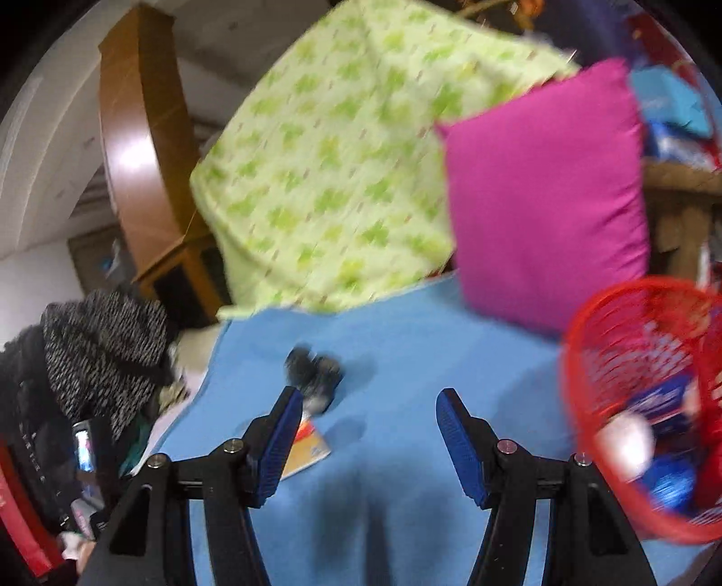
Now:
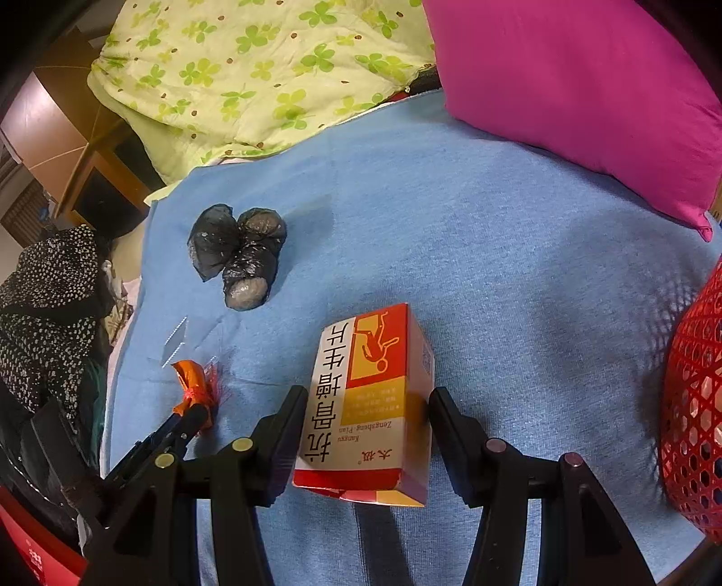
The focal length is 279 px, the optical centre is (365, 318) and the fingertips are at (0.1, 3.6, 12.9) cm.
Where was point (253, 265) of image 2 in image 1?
[322, 388]
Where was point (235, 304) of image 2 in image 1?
[306, 409]
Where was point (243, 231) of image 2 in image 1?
[317, 366]
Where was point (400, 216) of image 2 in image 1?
[417, 370]
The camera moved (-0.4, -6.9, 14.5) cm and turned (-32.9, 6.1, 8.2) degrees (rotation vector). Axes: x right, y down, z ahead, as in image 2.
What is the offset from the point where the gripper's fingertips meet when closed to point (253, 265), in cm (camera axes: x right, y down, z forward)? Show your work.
Match in image 1: (322, 388)
Lens distortion: too large to triangulate
Estimated depth: about 24.9 cm
Right of the camera: about -10.7 cm
Down from the camera: about -5.1 cm
From the fingertips = (right, down, depth) - fingertips = (-10.7, -5.1, 24.9) - (0.1, 3.6, 12.9) = (-10.8, -8.7, 12.0) cm
If I closed now, would that point be between the fingertips? no
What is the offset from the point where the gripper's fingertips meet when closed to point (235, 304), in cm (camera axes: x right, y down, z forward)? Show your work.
Match in image 1: (306, 409)
Lens distortion: too large to triangulate
Estimated depth: about 25.7 cm
Right of the camera: about -13.0 cm
Down from the camera: about -1.4 cm
From the fingertips = (right, down, depth) - fingertips = (-13.0, -1.4, 25.7) - (0.1, 3.6, 12.9) = (-13.1, -5.0, 12.8) cm
If I closed now, would that point be between the fingertips? no
